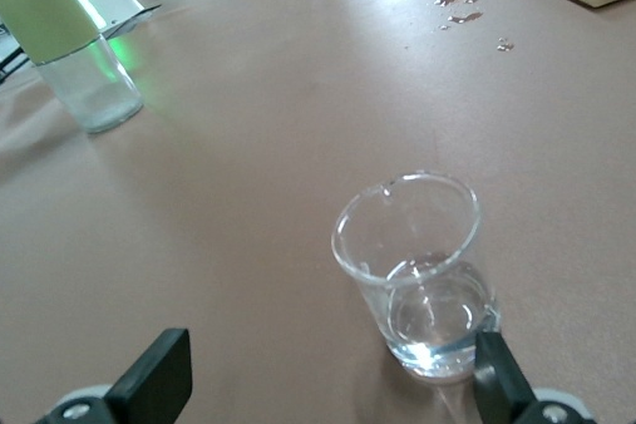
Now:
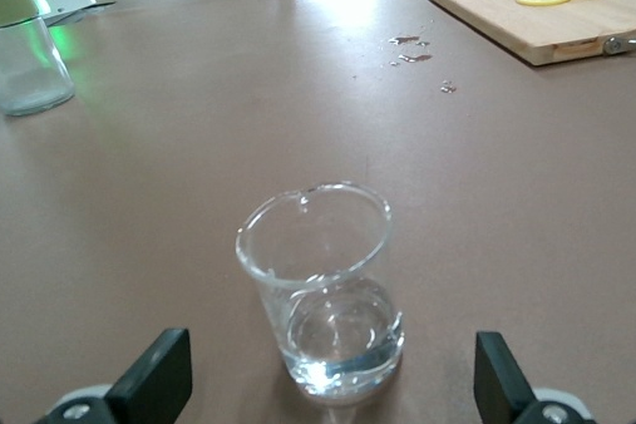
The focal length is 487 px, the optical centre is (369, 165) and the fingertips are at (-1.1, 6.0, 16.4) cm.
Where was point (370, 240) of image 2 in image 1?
[458, 225]
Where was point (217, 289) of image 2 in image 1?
[312, 280]
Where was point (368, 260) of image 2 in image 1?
[463, 249]
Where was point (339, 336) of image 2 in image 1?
[435, 317]
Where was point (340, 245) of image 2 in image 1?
[428, 231]
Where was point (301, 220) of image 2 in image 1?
[387, 212]
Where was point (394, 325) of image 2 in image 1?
[490, 302]
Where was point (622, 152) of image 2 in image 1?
out of view
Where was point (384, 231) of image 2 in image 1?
[473, 218]
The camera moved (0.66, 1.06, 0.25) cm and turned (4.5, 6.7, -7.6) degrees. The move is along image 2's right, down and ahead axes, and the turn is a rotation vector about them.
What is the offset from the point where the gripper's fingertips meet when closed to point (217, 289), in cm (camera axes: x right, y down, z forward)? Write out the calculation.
Same point in image 1: (312, 280)
Lens distortion: small
Corrected for the turn = (312, 280) rotated by (-4.5, -6.7, 7.6) degrees = (233, 311)
Shift in y = 311 - 289 = 22 px
Pixels from centre = 311 - 165 = 146 px
Depth = (focal length * move down - pixels from centre * move ahead) / shift = (487 * 1.06 - 146 * 0.25) / 22 = (516.22 - 36.5) / 22 = 479.72 / 22 = 21.8 cm
Right of the camera = (x - centre x) * depth / focal length = (217 - 369) * 21.8 / 487 = -6.8 cm
Down from the camera = (y - centre y) * depth / focal length = (289 - 165) * 21.8 / 487 = 5.6 cm
From the fingertips = (right, down, depth) - fingertips = (-6.8, 5.6, 21.8) - (-1.1, 6.0, 16.4) = (-5.7, -0.4, 5.4) cm
Is that point where the fingertips would close? no
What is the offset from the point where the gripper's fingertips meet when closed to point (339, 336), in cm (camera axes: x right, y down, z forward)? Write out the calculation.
Same point in image 1: (435, 317)
Lens distortion: small
Corrected for the turn = (435, 317) rotated by (-4.5, -6.7, 7.6) degrees = (355, 363)
Shift in y = 363 - 336 = 27 px
Pixels from centre = 363 - 165 = 198 px
Depth = (focal length * move down - pixels from centre * move ahead) / shift = (487 * 1.06 - 198 * 0.25) / 27 = (516.22 - 49.5) / 27 = 466.72 / 27 = 17.3 cm
Right of the camera = (x - centre x) * depth / focal length = (339 - 369) * 17.3 / 487 = -1.1 cm
Down from the camera = (y - centre y) * depth / focal length = (336 - 165) * 17.3 / 487 = 6.1 cm
From the fingertips = (right, down, depth) - fingertips = (-1.1, 6.1, 17.3) - (-1.1, 6.0, 16.4) = (0.0, 0.1, 0.9) cm
Is that point where the fingertips would close? maybe
